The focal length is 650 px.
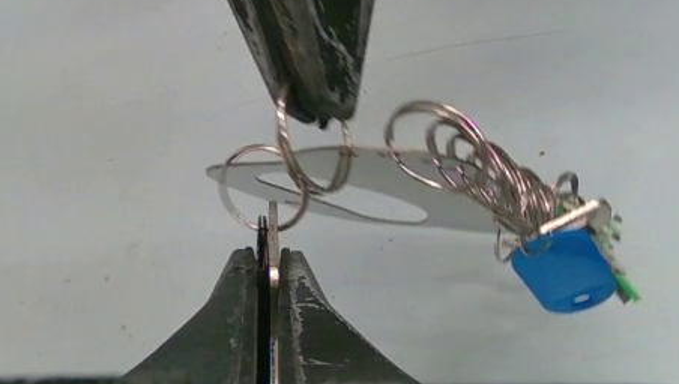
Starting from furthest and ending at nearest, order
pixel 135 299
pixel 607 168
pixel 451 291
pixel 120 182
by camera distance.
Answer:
pixel 120 182
pixel 135 299
pixel 451 291
pixel 607 168

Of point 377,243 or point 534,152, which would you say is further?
point 377,243

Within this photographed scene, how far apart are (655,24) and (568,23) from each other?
0.045m

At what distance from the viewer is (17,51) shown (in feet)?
2.175

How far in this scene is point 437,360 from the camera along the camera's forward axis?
38.2 cm

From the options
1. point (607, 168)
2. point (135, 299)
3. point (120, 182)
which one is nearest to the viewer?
point (607, 168)

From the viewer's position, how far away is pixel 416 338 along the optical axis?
391 mm

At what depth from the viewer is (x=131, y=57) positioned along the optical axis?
0.570 meters

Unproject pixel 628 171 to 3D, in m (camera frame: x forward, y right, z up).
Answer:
(0.355, 0.151, 0.011)

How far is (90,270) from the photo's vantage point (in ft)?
1.769

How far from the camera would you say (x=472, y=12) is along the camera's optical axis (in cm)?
41.6

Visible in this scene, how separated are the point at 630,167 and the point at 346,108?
275 mm

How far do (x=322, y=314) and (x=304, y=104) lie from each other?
42 mm

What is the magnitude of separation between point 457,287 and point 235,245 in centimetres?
16.8

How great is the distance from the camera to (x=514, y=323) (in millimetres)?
366

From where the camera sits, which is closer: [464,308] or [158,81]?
[464,308]

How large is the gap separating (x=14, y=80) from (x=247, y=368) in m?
0.679

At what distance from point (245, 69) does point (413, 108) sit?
157mm

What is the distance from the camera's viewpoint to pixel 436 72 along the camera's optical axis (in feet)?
1.377

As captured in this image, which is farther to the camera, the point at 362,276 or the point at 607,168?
the point at 362,276

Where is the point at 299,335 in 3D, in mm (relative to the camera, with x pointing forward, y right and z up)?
(92, -6, -20)

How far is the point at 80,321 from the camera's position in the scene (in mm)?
534

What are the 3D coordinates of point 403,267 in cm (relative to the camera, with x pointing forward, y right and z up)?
(40.4, 3.8, -4.7)
